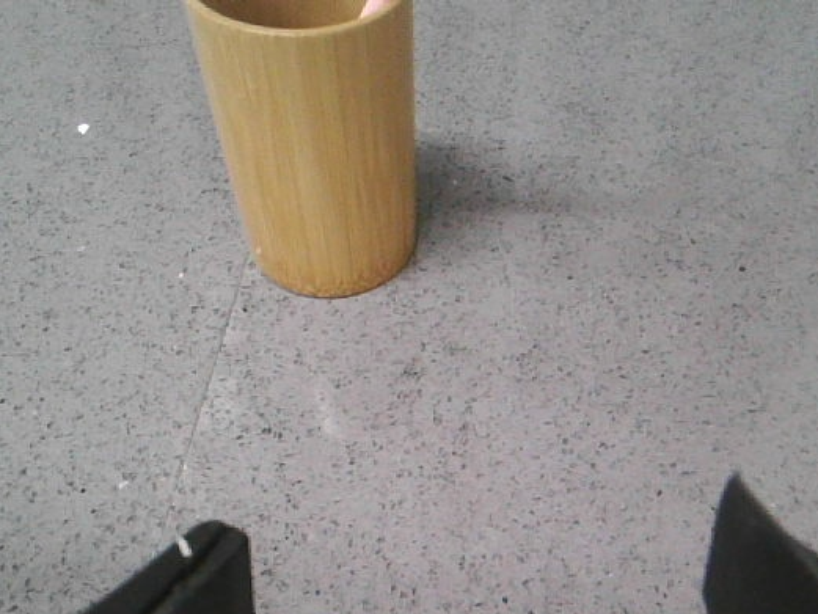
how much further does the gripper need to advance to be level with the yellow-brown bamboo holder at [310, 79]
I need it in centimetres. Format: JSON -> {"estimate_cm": 18.1}
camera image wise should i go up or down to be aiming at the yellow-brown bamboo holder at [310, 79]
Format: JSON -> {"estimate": "up"}
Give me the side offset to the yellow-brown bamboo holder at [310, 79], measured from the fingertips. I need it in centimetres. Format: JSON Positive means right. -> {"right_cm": -5.5}
